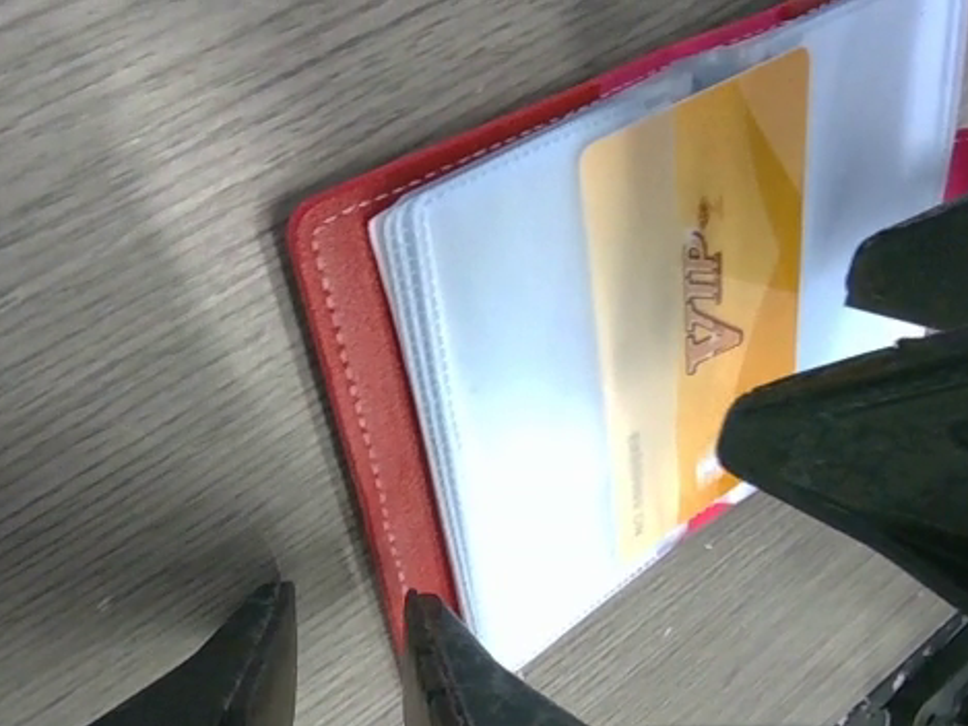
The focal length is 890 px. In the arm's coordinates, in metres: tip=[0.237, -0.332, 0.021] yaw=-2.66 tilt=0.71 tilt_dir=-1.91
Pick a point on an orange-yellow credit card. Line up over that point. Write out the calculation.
Orange-yellow credit card: pixel (690, 180)
Going straight down, the gripper lands at: (317, 583)
Error right in the image ≈ 0.066 m
Error up in the image ≈ 0.065 m
Image right, in the arm's axes = (cos(yaw), sin(yaw)) = (cos(-2.66), sin(-2.66)) = (-0.886, -0.463)
Image up, in the arm's axes = (-sin(yaw), cos(yaw)) = (0.463, -0.886)
Move = error right × image right + error up × image up = 0.066 × (-0.886, -0.463) + 0.065 × (0.463, -0.886) = (-0.028, -0.088) m
Goal = tip + move = (0.237, -0.332) + (-0.028, -0.088) = (0.209, -0.420) m
Distance to move = √((-0.028)² + (-0.088)²) = 0.092 m
Lined up before moving (within 0.02 m)? 0.092 ≥ 0.02, so no
